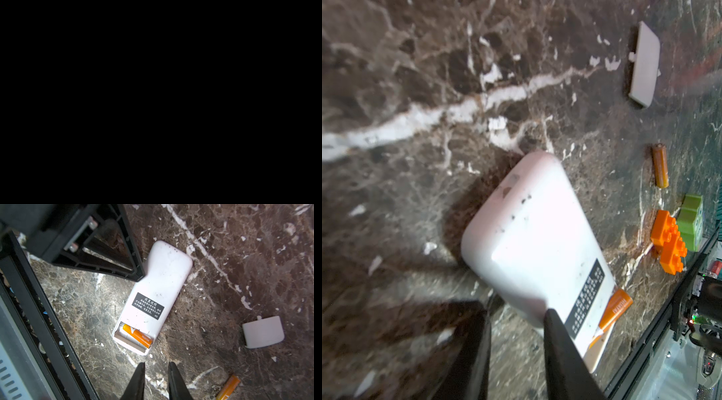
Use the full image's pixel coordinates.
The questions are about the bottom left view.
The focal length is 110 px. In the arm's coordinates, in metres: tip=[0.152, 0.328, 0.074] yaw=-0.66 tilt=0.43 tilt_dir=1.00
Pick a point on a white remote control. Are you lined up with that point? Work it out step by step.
White remote control: at (157, 285)
Spot straight below the gripper: (156, 341)
Error right in the image ≈ 0.003 m
Error up in the image ≈ 0.072 m
Image right, in the arm's axes = (cos(yaw), sin(yaw)) = (cos(-0.66), sin(-0.66)) = (0.790, -0.613)
Image up, in the arm's axes = (-sin(yaw), cos(yaw)) = (0.613, 0.790)
Move = error right × image right + error up × image up = 0.003 × (0.790, -0.613) + 0.072 × (0.613, 0.790) = (0.047, 0.055) m
New position = tip + move = (0.152, 0.328) + (0.047, 0.055) = (0.199, 0.383) m
Distance to move = √(0.047² + 0.055²) = 0.072 m
Lined up (within 0.02 m)? 0.072 ≥ 0.02, so no
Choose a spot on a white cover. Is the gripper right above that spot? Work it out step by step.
White cover: at (263, 332)
Spot straight below the gripper: (156, 341)
Error right in the image ≈ 0.143 m
Error up in the image ≈ 0.015 m
Image right, in the arm's axes = (cos(yaw), sin(yaw)) = (cos(-0.66), sin(-0.66)) = (0.790, -0.613)
Image up, in the arm's axes = (-sin(yaw), cos(yaw)) = (0.613, 0.790)
Move = error right × image right + error up × image up = 0.143 × (0.790, -0.613) + 0.015 × (0.613, 0.790) = (0.122, -0.076) m
New position = tip + move = (0.152, 0.328) + (0.122, -0.076) = (0.274, 0.252) m
Distance to move = √(0.122² + (-0.076)²) = 0.144 m
Lined up (within 0.02 m)? 0.144 ≥ 0.02, so no
